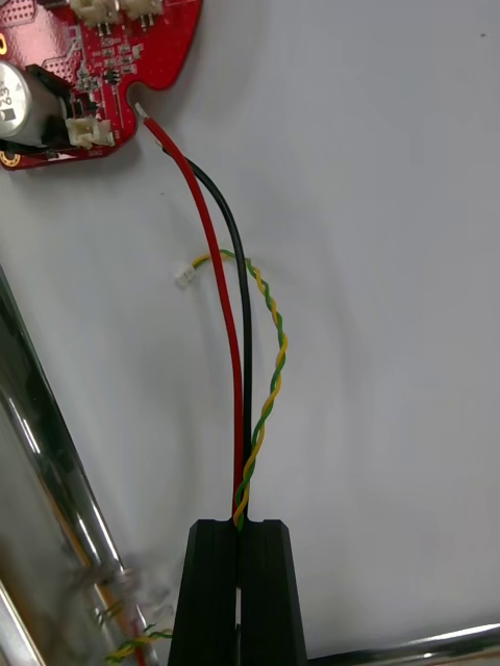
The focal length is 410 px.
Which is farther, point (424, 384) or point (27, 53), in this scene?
point (424, 384)

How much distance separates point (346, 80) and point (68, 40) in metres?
0.07

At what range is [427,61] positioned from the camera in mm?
109

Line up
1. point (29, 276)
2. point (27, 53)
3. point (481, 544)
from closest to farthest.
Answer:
point (27, 53) → point (29, 276) → point (481, 544)

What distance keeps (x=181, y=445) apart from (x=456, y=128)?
127 mm

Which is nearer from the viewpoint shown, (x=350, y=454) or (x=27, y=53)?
(x=27, y=53)

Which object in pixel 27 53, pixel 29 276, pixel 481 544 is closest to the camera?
pixel 27 53

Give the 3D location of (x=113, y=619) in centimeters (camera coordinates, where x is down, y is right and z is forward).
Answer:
(10.7, -4.8, 15.1)

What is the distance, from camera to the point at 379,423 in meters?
0.14

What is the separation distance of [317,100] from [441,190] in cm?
4.4

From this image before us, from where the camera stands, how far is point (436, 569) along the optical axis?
0.498ft

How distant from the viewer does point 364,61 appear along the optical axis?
10.9 centimetres

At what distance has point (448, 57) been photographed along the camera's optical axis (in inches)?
4.26

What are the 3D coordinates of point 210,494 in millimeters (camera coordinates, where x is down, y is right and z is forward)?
(57, -11, 144)

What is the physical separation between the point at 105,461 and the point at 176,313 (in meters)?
0.06

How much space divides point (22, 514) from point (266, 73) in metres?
0.15

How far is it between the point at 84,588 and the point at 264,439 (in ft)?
0.28

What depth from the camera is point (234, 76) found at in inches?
4.32

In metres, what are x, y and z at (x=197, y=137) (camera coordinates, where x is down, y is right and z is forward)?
(-0.054, -0.012, 0.114)

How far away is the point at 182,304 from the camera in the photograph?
4.97 inches

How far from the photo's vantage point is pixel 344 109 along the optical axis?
112mm

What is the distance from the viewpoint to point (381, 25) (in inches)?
4.19
